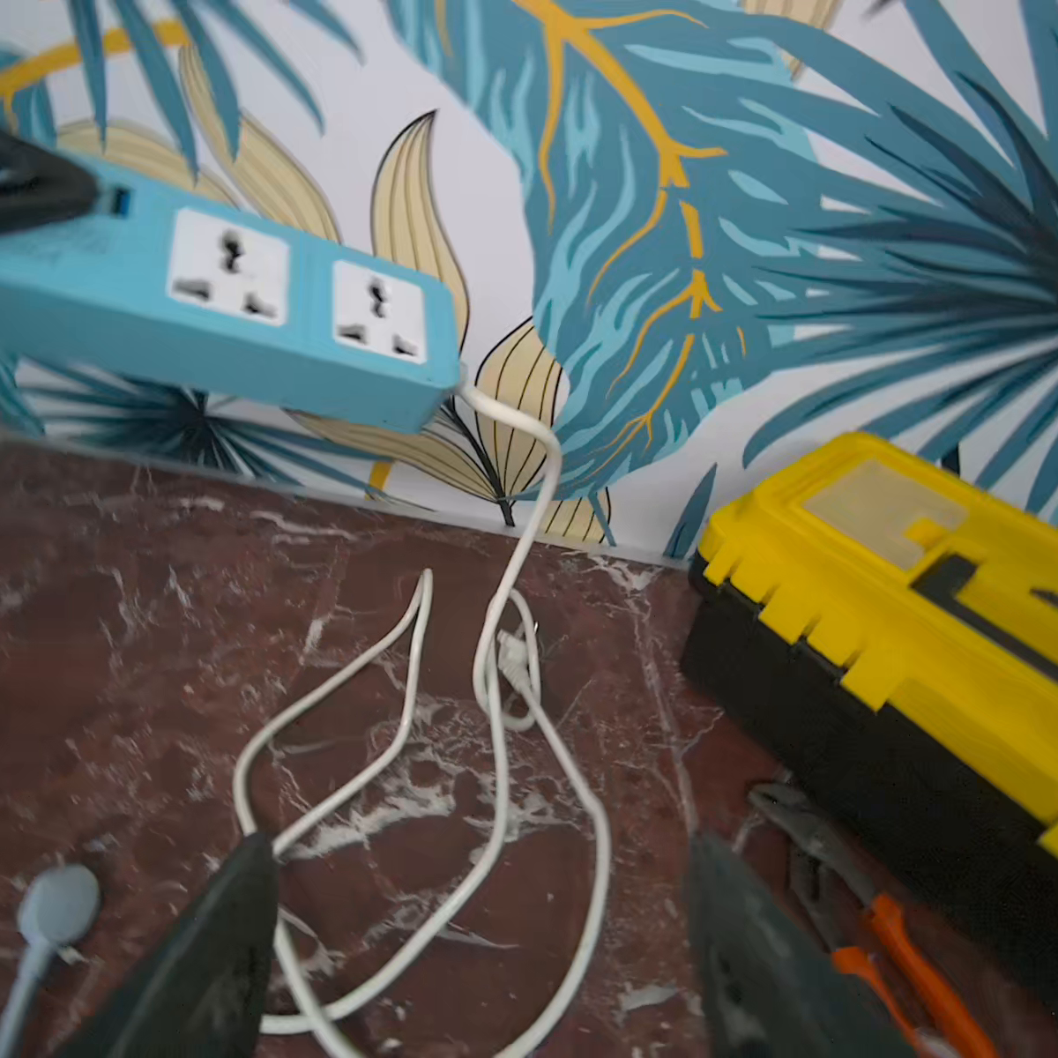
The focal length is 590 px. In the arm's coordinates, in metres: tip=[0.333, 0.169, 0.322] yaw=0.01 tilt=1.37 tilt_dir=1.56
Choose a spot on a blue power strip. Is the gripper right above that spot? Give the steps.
Blue power strip: at (192, 303)
Where the gripper would land: below the picture
Error right in the picture ~ -0.089 m
Error up in the picture ~ 0.134 m
Picture right, in the arm's axes = (cos(yaw), sin(yaw)) = (cos(0.01), sin(0.01)) = (1.000, 0.010)
Picture up, in the arm's axes = (-sin(yaw), cos(yaw)) = (-0.010, 1.000)
Move = error right * picture right + error up * picture up = -0.089 * (1.000, 0.010) + 0.134 * (-0.010, 1.000) = (-0.090, 0.133) m
Target = tip + move = (0.333, 0.169) + (-0.090, 0.133) = (0.243, 0.302) m
Distance to move = sqrt((-0.090)**2 + 0.133**2) = 0.161 m
Lined up (within 0.02 m)? 0.161 >= 0.02, so no
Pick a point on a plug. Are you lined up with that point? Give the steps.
Plug: at (515, 656)
Where the gripper would land: below the picture
Error right in the picture ~ 0.051 m
Error up in the picture ~ 0.285 m
Picture right, in the arm's axes = (cos(yaw), sin(yaw)) = (cos(0.01), sin(0.01)) = (1.000, 0.010)
Picture up, in the arm's axes = (-sin(yaw), cos(yaw)) = (-0.010, 1.000)
Move = error right * picture right + error up * picture up = 0.051 * (1.000, 0.010) + 0.285 * (-0.010, 1.000) = (0.048, 0.286) m
Target = tip + move = (0.333, 0.169) + (0.048, 0.286) = (0.381, 0.455) m
Distance to move = sqrt(0.048**2 + 0.286**2) = 0.290 m
Lined up (within 0.02 m)? 0.290 >= 0.02, so no
